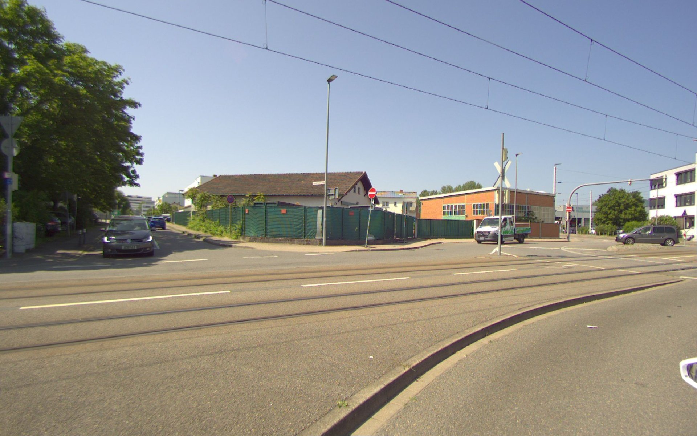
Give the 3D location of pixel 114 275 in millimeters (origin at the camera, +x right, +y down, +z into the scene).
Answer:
(-5356, 1197, 8078)

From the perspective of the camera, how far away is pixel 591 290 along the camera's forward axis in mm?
7588

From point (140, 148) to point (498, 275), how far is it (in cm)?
3072

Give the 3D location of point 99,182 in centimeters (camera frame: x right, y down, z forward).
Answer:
(-2358, -346, 3347)

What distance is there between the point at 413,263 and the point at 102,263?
960 centimetres

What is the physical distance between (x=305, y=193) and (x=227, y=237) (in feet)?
58.9

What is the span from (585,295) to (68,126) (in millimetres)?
21803

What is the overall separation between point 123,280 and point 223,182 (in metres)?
40.6

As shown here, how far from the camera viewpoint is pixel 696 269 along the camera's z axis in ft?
39.5

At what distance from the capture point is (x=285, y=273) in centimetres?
890

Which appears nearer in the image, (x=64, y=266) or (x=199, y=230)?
(x=64, y=266)

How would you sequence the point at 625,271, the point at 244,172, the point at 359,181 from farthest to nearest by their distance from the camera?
the point at 244,172 → the point at 359,181 → the point at 625,271

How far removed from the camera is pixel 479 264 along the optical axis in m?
11.8

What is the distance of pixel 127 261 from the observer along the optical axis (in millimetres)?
11664

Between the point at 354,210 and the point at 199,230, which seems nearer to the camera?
the point at 354,210

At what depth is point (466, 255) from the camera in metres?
14.9

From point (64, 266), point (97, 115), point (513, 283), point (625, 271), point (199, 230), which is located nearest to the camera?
point (513, 283)

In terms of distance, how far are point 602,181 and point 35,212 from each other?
159ft

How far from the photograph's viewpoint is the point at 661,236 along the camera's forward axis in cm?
3130

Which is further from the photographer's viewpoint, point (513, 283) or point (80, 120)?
point (80, 120)

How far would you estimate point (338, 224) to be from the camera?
2159 cm

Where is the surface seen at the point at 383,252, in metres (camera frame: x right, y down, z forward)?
(1.49, 1.43, 16.69)

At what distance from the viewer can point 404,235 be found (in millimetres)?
30447
